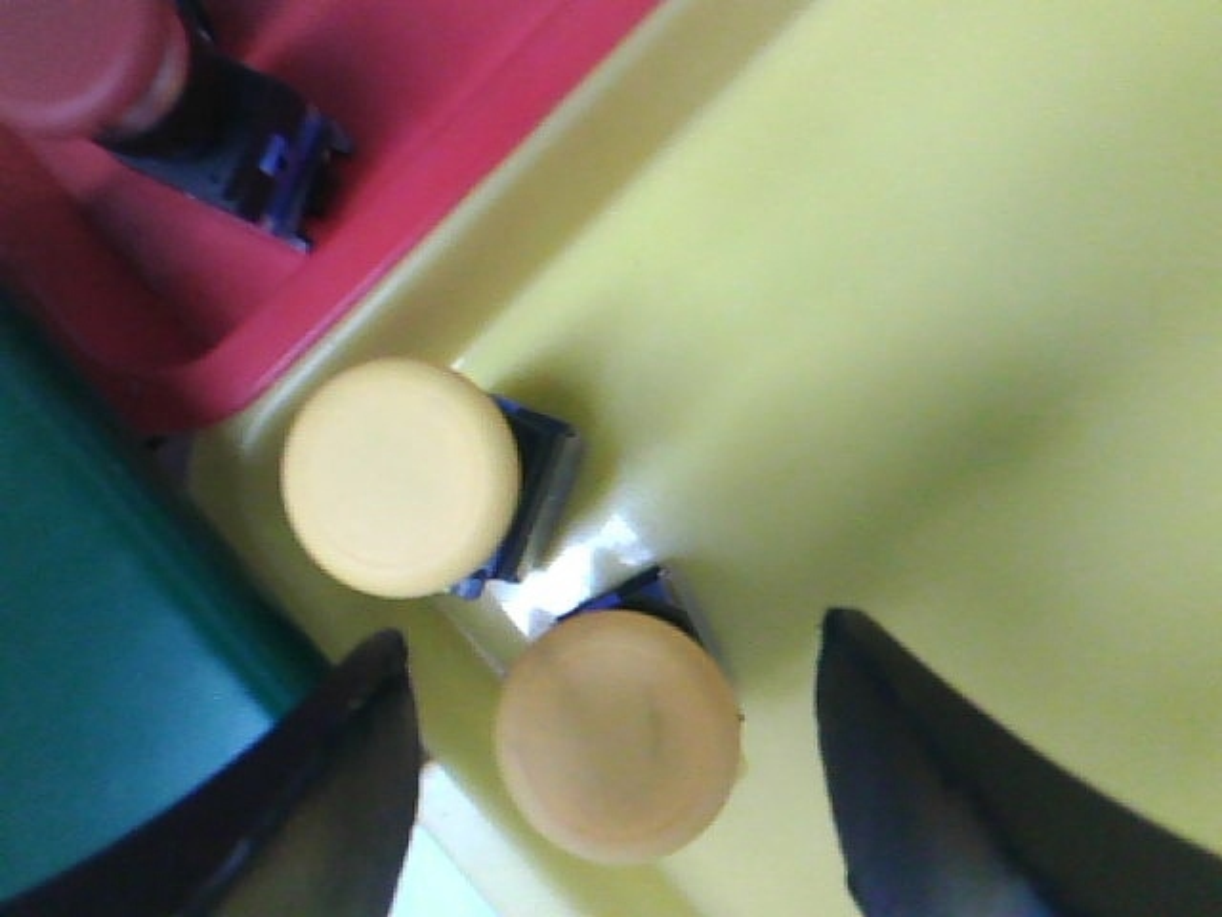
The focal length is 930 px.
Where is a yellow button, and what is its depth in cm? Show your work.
Pixel: (619, 732)
Edge pixels: (548, 629), (688, 844)
Size in the image = √((688 − 548)² + (844 − 629)²) = 257 px
Actual size ≈ 3.7 cm
Depth = focal length × actual size ÷ size in the image = 930 × 3.7 ÷ 257 = 13.4 cm
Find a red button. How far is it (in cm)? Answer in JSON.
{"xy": [75, 62], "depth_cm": 15.3}
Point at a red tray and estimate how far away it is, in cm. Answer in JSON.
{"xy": [449, 134], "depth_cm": 19.3}
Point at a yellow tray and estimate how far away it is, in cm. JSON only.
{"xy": [917, 325], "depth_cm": 20.8}
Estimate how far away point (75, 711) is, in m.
0.149
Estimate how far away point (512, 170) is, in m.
0.198
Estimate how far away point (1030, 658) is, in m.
0.201
